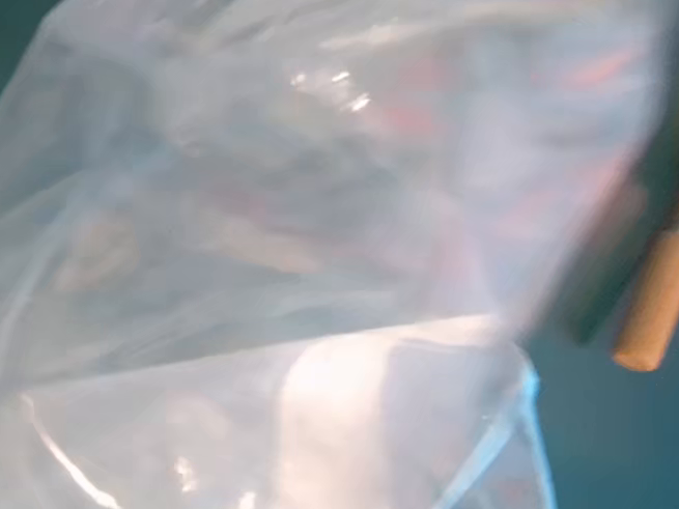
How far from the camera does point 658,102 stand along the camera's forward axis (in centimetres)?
45.5

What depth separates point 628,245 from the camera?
48.5 centimetres

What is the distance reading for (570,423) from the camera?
1.633 ft

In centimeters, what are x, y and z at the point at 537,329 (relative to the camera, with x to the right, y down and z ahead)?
(9.1, 3.3, 42.0)

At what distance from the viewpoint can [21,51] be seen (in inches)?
5.77

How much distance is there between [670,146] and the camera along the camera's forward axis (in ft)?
1.59

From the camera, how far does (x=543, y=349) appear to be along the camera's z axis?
0.43 m

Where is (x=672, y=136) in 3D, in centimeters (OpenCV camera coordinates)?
(17.6, -6.7, 48.2)

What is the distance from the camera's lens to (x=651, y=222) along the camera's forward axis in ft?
1.64

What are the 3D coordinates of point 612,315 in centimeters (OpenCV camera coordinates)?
(14.6, 2.9, 49.7)

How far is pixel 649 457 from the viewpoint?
0.64 metres

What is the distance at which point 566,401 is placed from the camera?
0.48 meters
